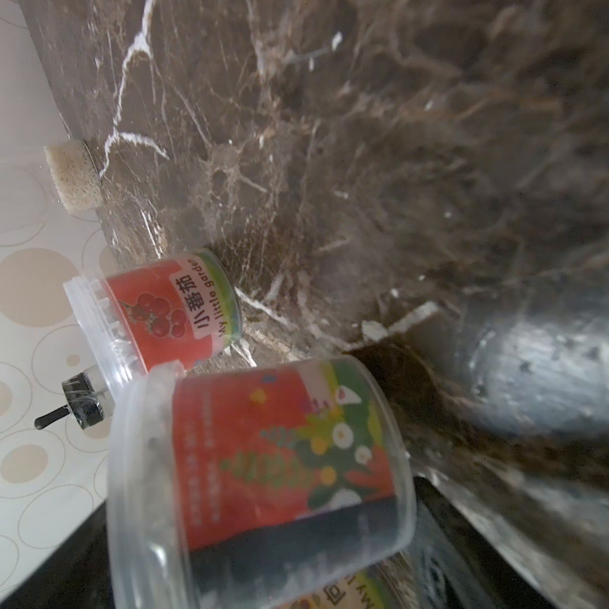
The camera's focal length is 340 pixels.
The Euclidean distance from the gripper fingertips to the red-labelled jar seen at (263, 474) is 2.6 cm.
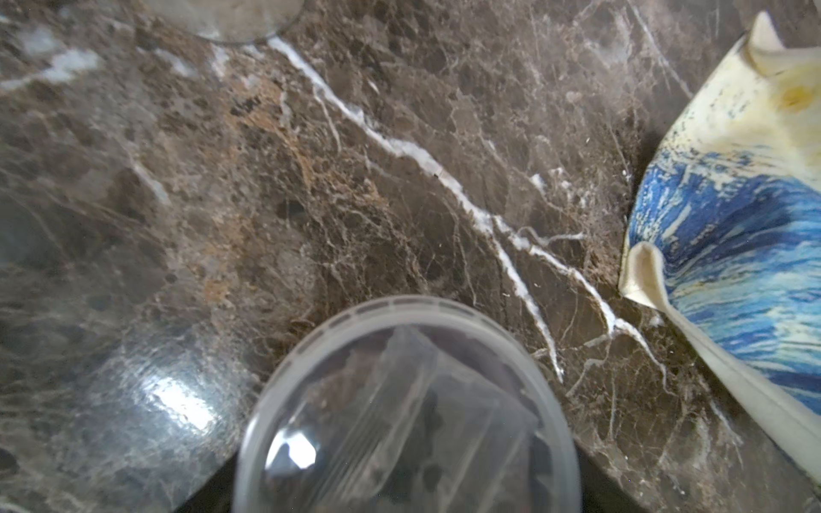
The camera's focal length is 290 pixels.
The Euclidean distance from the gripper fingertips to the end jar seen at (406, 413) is 3.9 cm.
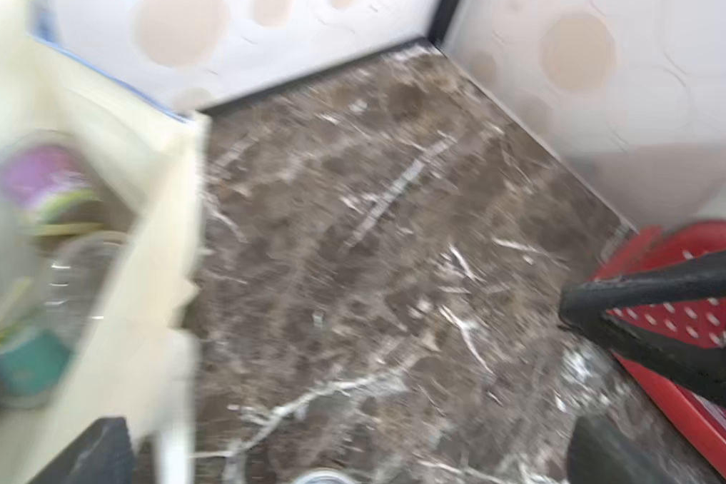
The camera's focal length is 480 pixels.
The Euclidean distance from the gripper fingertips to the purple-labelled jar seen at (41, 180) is 33.9 cm.
